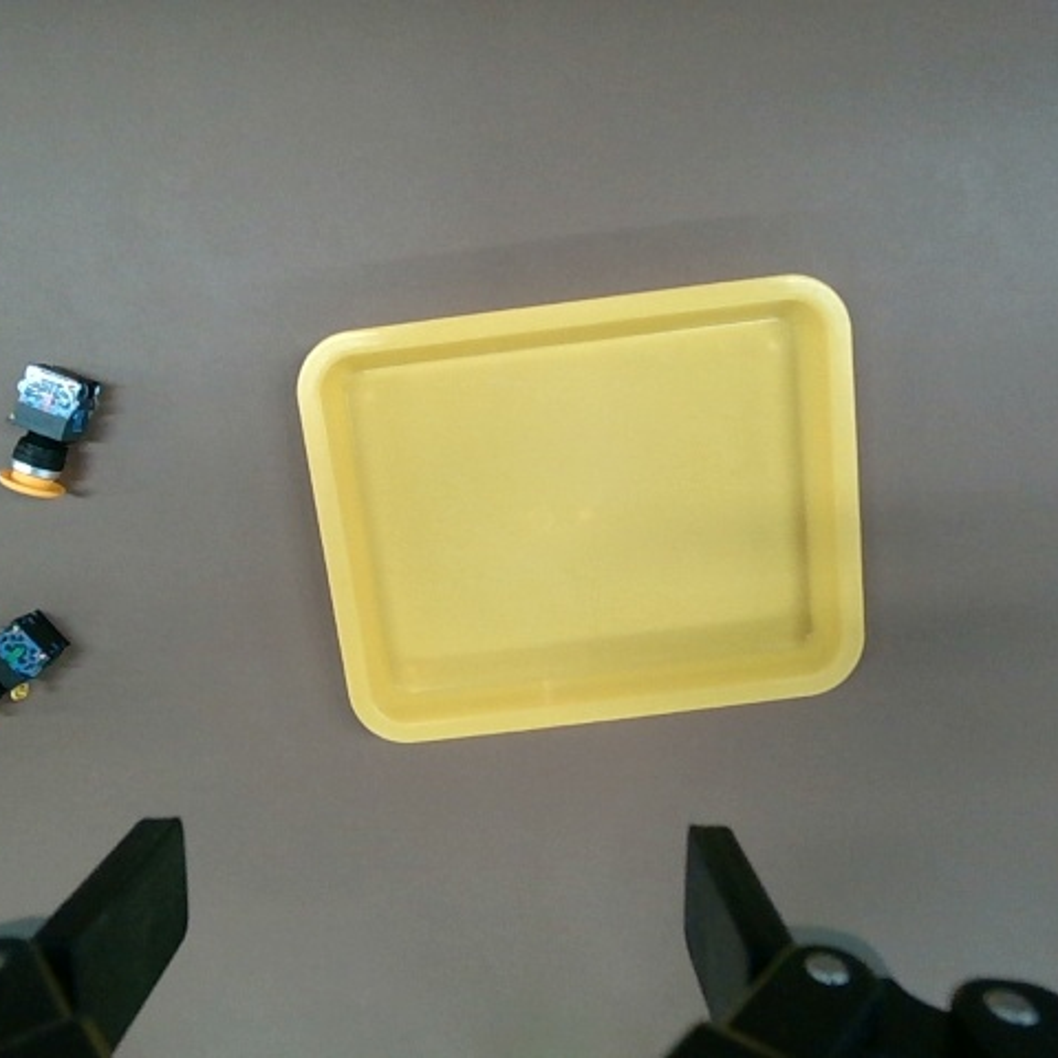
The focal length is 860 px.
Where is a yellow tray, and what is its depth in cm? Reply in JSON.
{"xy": [587, 505], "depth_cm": 55.5}
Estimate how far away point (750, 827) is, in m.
0.601
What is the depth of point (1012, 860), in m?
0.605
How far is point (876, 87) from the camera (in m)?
0.502
